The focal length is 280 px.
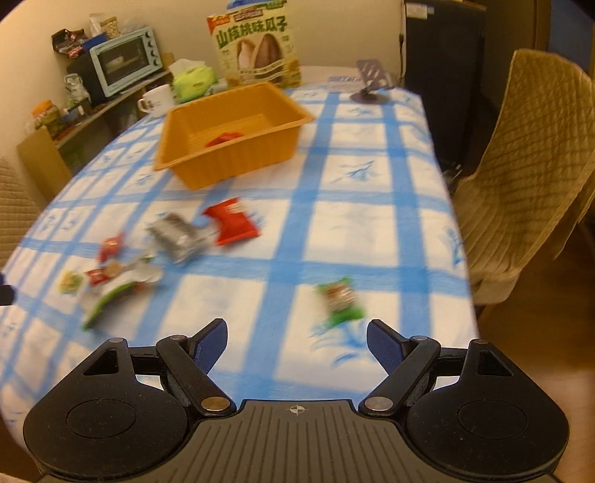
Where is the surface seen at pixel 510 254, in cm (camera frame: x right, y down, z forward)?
(58.2, -0.7, 59.9)

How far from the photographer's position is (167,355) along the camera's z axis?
0.077m

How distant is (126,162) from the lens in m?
0.488

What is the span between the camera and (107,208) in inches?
15.09

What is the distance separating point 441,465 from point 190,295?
0.252m

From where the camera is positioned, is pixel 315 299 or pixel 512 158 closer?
pixel 315 299

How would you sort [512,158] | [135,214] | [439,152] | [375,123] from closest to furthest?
[135,214] → [375,123] → [512,158] → [439,152]

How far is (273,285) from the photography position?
0.250 m

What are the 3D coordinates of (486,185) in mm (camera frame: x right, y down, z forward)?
(627, -239, 746)

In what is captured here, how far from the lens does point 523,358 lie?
76.2 centimetres

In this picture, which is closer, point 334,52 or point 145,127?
point 145,127

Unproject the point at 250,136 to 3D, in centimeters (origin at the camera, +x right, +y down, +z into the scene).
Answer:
(-5.7, -14.8, 31.3)

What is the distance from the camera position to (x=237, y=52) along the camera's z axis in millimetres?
525

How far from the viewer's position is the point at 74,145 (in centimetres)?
105.0

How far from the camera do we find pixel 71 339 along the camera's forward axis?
229 millimetres

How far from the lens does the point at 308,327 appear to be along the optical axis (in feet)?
0.719

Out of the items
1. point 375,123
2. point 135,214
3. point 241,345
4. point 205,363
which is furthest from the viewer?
point 375,123

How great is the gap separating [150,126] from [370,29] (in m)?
1.024

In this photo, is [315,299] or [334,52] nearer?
[315,299]

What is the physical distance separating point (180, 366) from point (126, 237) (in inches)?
12.74

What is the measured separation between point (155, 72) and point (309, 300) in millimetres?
1648

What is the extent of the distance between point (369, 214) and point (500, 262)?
56.3 cm

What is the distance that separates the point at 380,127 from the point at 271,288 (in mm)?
351
